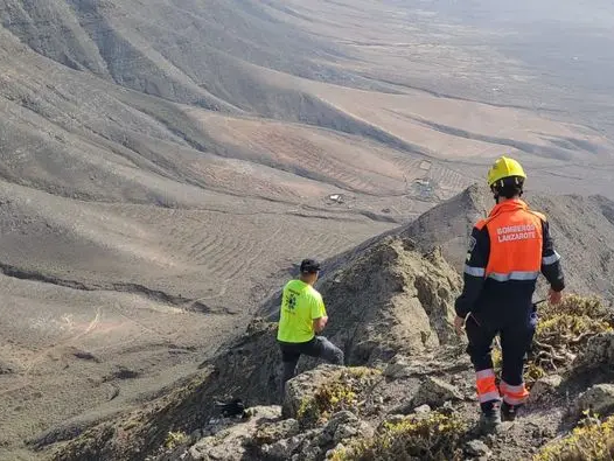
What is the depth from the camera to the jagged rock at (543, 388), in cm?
614.8
